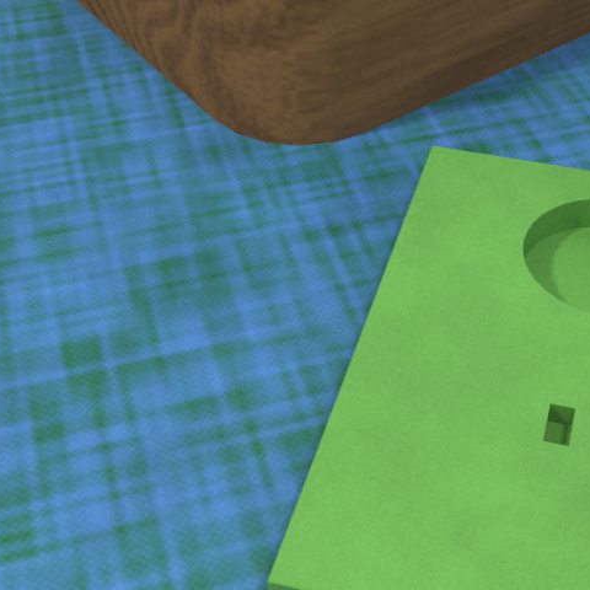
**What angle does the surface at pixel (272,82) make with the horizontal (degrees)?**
90

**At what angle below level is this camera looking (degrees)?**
43

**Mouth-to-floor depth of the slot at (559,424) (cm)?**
0.7

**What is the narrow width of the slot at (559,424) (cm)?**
0.7

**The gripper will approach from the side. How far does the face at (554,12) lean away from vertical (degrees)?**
0

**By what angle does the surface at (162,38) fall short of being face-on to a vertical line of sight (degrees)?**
90

